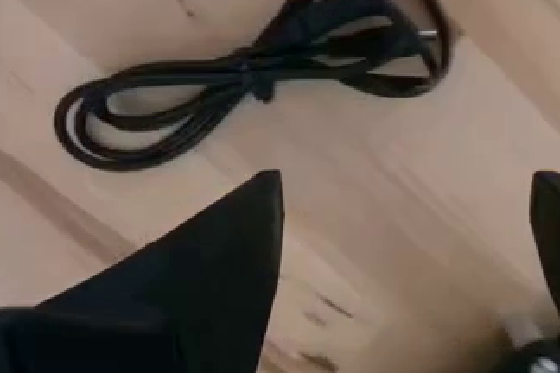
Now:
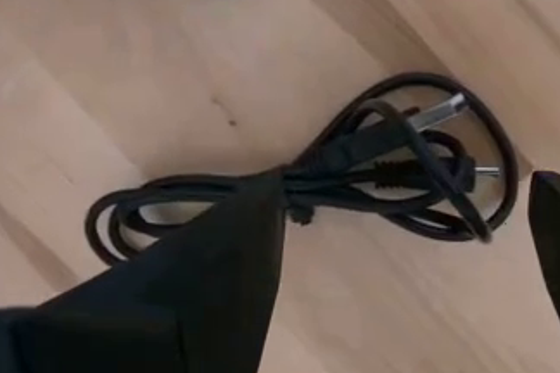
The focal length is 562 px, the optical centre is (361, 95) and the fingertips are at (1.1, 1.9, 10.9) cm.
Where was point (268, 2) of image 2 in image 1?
out of view
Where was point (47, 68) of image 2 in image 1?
out of view
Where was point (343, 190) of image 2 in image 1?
[302, 63]
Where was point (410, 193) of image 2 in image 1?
[356, 59]
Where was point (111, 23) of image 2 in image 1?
out of view
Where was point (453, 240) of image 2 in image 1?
[402, 96]
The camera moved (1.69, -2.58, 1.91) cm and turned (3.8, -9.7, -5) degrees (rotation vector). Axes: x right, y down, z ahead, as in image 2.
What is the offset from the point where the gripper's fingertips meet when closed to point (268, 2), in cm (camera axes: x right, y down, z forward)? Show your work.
Match in image 1: out of view, so can't triangulate
Estimated depth ~ 16.1 cm
Right of the camera = (x - centre x) * depth / focal length = (268 - 361) * 16.1 / 562 = -2.7 cm
Down from the camera = (y - centre y) * depth / focal length = (2 - 95) * 16.1 / 562 = -2.7 cm
Offset = (right, down, depth) - fingertips = (-2.7, -2.7, 16.1) - (1.1, 1.9, 10.9) = (-3.8, -4.6, 5.2) cm
Would closing now pinch that exact spot? no
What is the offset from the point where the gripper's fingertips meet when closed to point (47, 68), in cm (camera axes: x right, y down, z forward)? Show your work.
Match in image 1: out of view, so can't triangulate
Estimated depth ~ 17.3 cm
Right of the camera = (x - centre x) * depth / focal length = (47 - 361) * 17.3 / 562 = -9.7 cm
Down from the camera = (y - centre y) * depth / focal length = (68 - 95) * 17.3 / 562 = -0.8 cm
Offset = (right, down, depth) - fingertips = (-9.7, -0.8, 17.3) - (1.1, 1.9, 10.9) = (-10.8, -2.7, 6.4) cm
Would closing now pinch that exact spot? no
